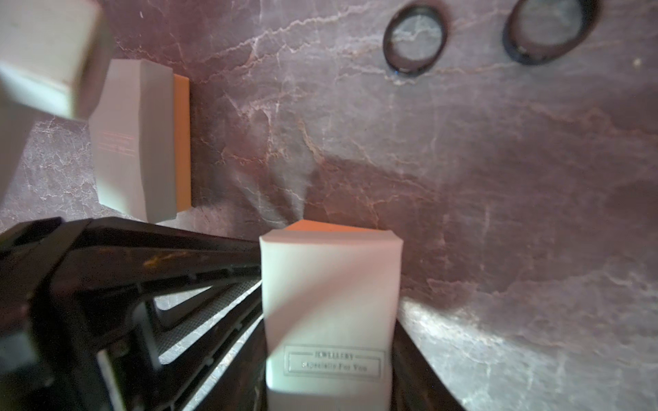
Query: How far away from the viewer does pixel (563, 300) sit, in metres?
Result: Approx. 0.090 m.
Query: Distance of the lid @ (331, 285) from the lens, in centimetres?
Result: Approx. 7.9 cm.
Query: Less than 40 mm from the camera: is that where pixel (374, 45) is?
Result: No.
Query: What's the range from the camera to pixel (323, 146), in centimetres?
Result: Approx. 11.6 cm.
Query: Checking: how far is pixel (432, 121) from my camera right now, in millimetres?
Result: Approx. 97 mm.
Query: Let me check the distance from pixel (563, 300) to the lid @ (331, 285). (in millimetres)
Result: Approx. 92 mm.
